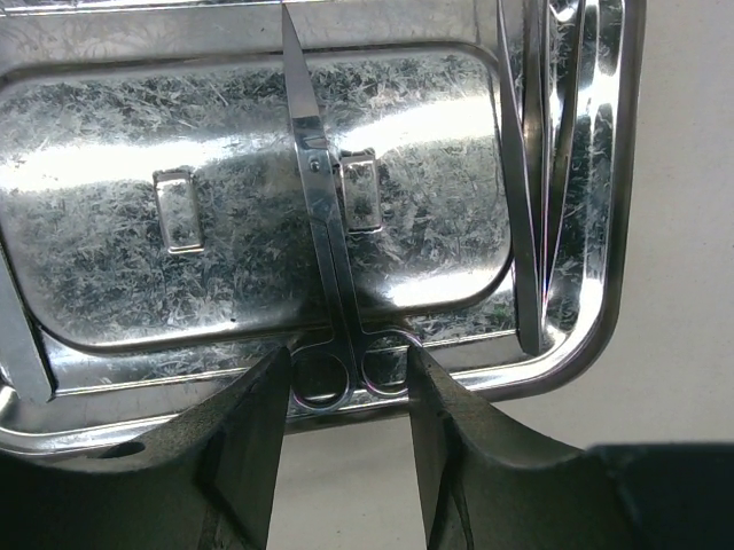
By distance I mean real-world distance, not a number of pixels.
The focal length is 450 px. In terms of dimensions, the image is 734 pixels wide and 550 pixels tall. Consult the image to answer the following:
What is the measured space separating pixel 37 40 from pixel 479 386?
18.2 cm

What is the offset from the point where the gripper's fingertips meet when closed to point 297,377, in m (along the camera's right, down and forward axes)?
(-0.020, 0.012, 0.017)

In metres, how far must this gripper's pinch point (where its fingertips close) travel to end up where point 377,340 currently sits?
0.021

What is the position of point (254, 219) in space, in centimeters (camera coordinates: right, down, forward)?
(-4.0, -2.0, 14.8)

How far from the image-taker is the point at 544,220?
0.517 feet

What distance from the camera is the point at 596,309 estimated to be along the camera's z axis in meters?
0.172

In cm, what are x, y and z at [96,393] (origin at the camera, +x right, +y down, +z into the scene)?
(-9.9, 4.1, 15.7)

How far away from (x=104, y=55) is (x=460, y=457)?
0.474 feet

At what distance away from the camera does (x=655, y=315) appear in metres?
0.181

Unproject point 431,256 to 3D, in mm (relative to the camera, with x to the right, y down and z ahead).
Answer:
(20, -8, 160)

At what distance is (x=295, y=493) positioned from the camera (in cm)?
18.0

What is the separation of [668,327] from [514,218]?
86 millimetres

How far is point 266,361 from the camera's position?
12.7 cm

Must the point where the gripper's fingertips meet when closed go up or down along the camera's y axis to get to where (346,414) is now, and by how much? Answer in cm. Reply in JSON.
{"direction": "down", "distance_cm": 2.7}

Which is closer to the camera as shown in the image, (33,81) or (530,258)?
(33,81)

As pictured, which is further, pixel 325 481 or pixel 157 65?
pixel 325 481

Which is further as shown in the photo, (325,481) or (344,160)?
(325,481)

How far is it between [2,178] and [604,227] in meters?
0.200

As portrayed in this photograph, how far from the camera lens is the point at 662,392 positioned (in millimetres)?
192

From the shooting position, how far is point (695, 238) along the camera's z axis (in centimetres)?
17.4

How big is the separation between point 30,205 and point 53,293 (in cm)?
2.9

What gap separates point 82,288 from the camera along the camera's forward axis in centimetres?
14.7

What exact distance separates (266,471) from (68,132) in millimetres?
116

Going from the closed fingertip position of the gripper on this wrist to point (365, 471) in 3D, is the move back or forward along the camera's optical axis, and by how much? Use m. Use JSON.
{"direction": "forward", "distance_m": 0.034}

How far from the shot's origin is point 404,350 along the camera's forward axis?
0.169 meters
